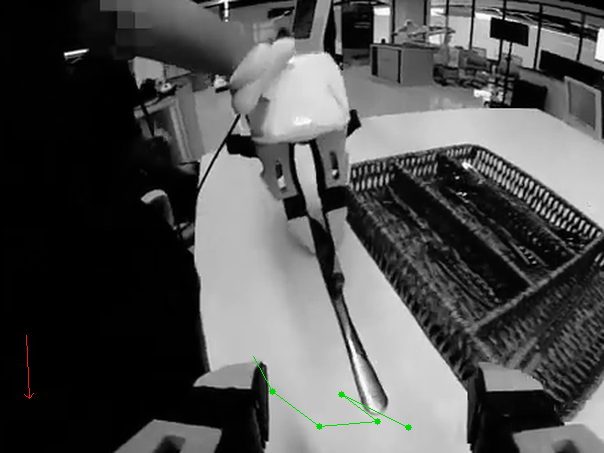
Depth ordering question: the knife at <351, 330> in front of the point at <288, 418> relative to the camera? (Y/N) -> N.
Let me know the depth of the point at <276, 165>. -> It's 25.2 cm away.
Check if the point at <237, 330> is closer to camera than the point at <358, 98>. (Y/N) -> Y.
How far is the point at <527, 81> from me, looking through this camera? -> Close to 299.7 cm.
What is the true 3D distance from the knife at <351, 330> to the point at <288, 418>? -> It's about 9.3 cm.
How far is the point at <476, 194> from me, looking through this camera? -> The camera is 32.0 cm from the point at <476, 194>.
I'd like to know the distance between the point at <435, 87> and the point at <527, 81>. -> Roughly 177.4 cm in a straight line.
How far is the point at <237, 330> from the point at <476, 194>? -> 32.7 cm
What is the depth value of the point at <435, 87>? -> I'd say 444.1 cm.
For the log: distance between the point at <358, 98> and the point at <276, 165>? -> It's about 424.2 cm.
